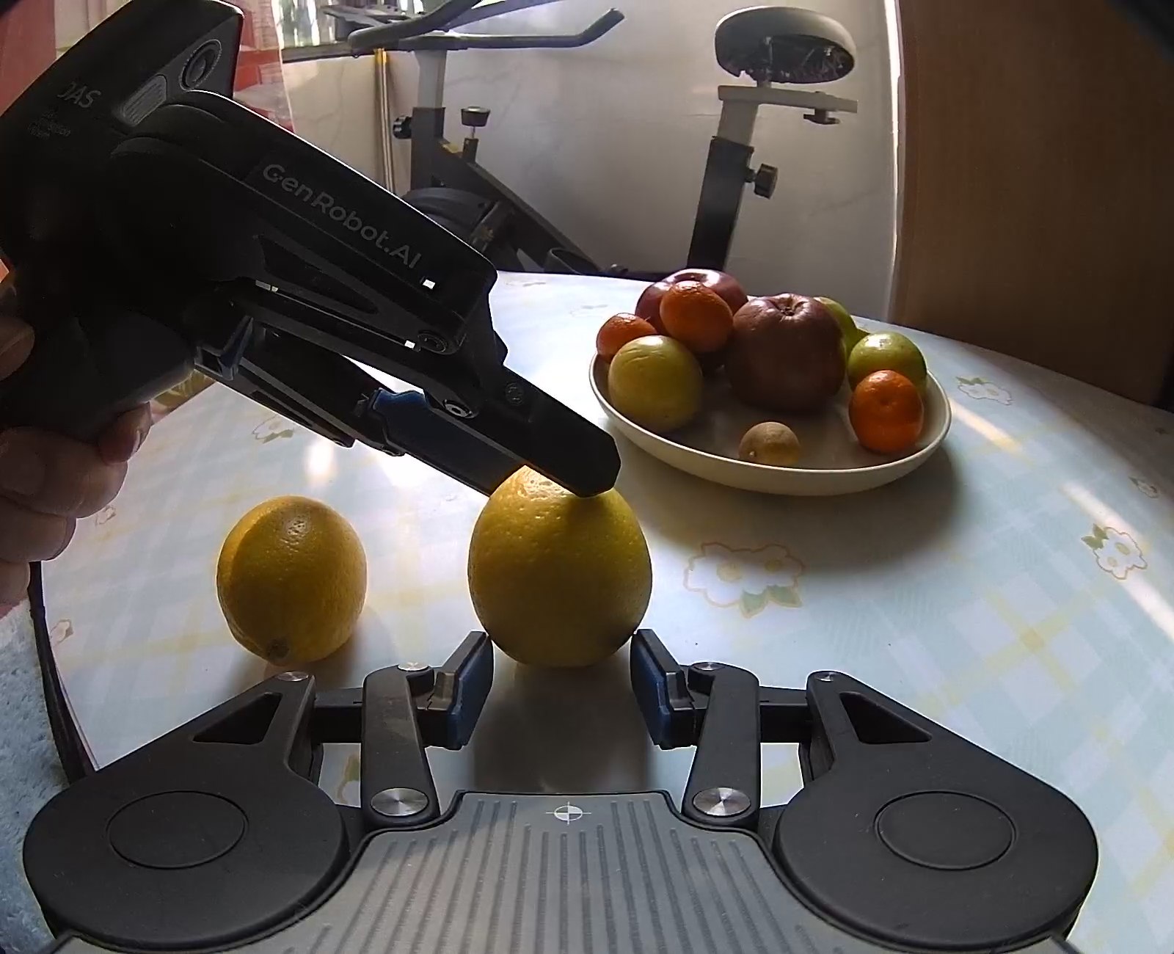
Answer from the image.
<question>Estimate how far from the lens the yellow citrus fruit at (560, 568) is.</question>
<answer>12.3 cm</answer>
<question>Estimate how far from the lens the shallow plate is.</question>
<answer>26.1 cm</answer>
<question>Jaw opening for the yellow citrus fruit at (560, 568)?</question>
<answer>4.6 cm</answer>
